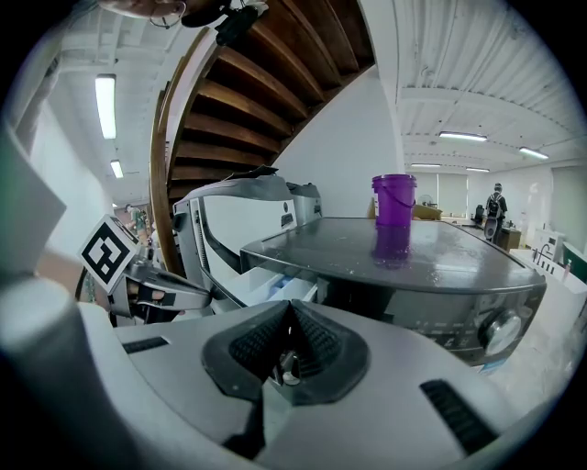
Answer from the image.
Could you estimate how far the spot at pixel [402, 307] is from the camera? Answer: 0.123 meters
Quick one: the spot at pixel [196, 218] or the spot at pixel [325, 317], which is farther out from the camera? Answer: The spot at pixel [196, 218]
Depth reading at the spot at pixel [266, 157]? Answer: 1.739 meters
Checking: how far is the spot at pixel [244, 257] from the spot at pixel [325, 317]? Answer: 0.260 meters
What's the depth to the spot at pixel [244, 257]? Answer: 0.298 meters
what's the real distance the spot at pixel [196, 218] to the spot at pixel [402, 307] Answer: 0.748 meters
When you look at this picture and think about how far things are from the camera, which would you say is nearer, the spot at pixel [392, 144] or the spot at pixel [401, 123]? Answer: The spot at pixel [392, 144]
Taking depth into account, what's the distance between the spot at pixel [392, 144] and the spot at pixel [401, 123]? Answer: 2.082 meters
